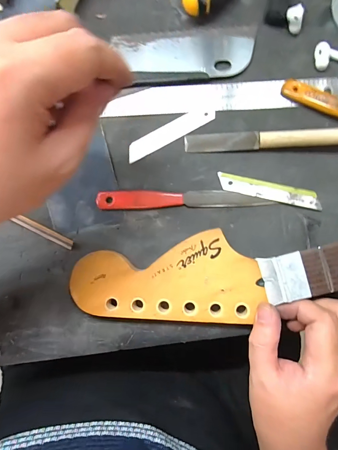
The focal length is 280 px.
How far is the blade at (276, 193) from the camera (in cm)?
27.6
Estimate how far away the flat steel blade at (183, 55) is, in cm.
28.9
